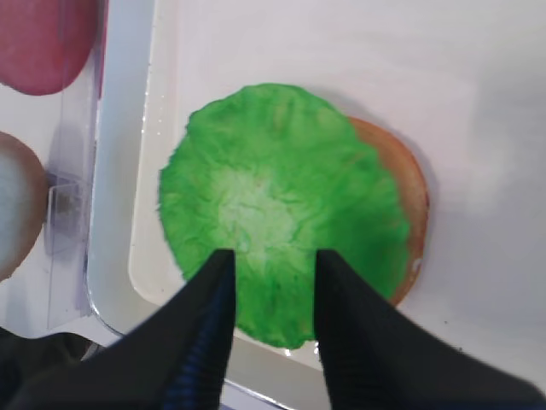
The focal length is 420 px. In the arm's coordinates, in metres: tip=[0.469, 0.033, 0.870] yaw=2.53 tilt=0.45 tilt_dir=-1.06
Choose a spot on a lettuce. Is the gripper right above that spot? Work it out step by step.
Lettuce: at (281, 208)
Going straight down, the gripper lands at: (332, 225)
Offset right in the picture ≈ -0.026 m
Offset up in the picture ≈ 0.004 m
Picture right, in the arm's axes = (cos(yaw), sin(yaw)) = (cos(2.53), sin(2.53)) = (-0.819, 0.574)
Picture up, in the arm's axes = (-sin(yaw), cos(yaw)) = (-0.574, -0.819)
Move = offset right * picture right + offset up * picture up = -0.026 * (-0.819, 0.574) + 0.004 * (-0.574, -0.819) = (0.019, -0.018) m
Goal = tip + move = (0.469, 0.033) + (0.019, -0.018) = (0.488, 0.015) m
Length of the move = sqrt(0.019^2 + (-0.018)^2) = 0.026 m
Lined up (within 0.02 m)? 0.026 >= 0.02, so no
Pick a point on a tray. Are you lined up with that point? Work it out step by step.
Tray: at (129, 255)
Going straight down, the gripper lands at: (332, 225)
Offset right in the picture ≈ -0.135 m
Offset up in the picture ≈ -0.040 m
Picture right, in the arm's axes = (cos(yaw), sin(yaw)) = (cos(2.53), sin(2.53)) = (-0.819, 0.574)
Picture up, in the arm's axes = (-sin(yaw), cos(yaw)) = (-0.574, -0.819)
Move = offset right * picture right + offset up * picture up = -0.135 * (-0.819, 0.574) + (-0.040) * (-0.574, -0.819) = (0.134, -0.045) m
Goal = tip + move = (0.469, 0.033) + (0.134, -0.045) = (0.603, -0.012) m
Length of the move = sqrt(0.134^2 + (-0.045)^2) = 0.141 m
Lined up (within 0.02 m)? 0.141 >= 0.02, so no
